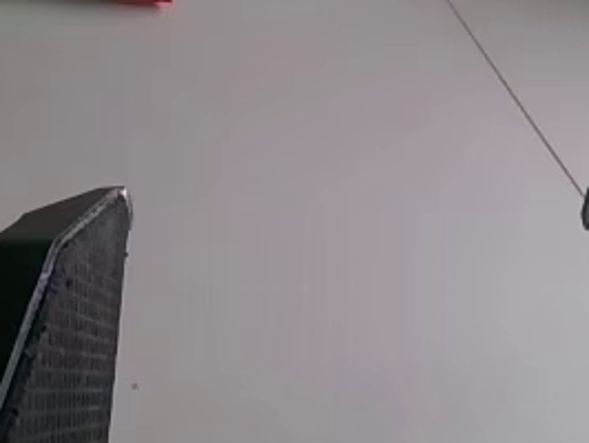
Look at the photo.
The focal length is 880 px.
Question: Do you think the surface at (5, 408) or the surface at (91, 165) is closer to the camera? Return JSON.
Answer: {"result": "surface at (5, 408)"}

Question: From where the camera stands, is the surface at (142, 18) or the surface at (348, 437) closer? Return JSON.
Answer: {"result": "surface at (348, 437)"}

Question: How far away does the surface at (91, 76) sit from the point where this was shot in metres? Return JSON.
Answer: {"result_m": 0.275}

